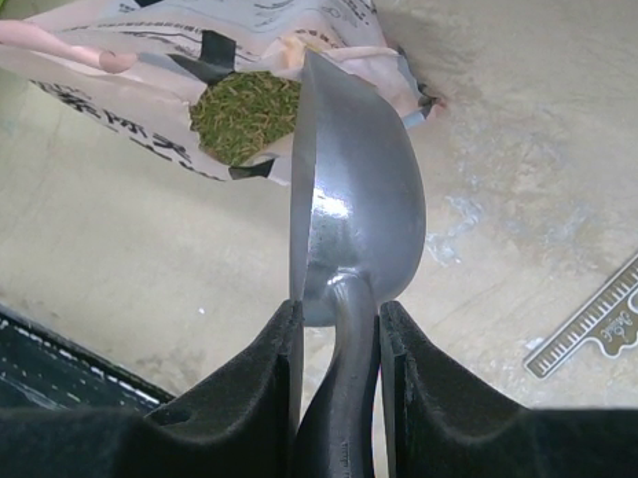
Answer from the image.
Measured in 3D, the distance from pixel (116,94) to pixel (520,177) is 303 mm.
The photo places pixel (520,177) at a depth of 415 mm.
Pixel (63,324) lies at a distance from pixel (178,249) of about 158 mm.
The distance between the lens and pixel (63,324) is 554 mm.
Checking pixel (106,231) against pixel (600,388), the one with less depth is pixel (600,388).
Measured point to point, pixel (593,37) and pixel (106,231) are 445 mm apart.
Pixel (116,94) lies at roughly 237 mm from the camera.
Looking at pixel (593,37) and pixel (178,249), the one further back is pixel (178,249).
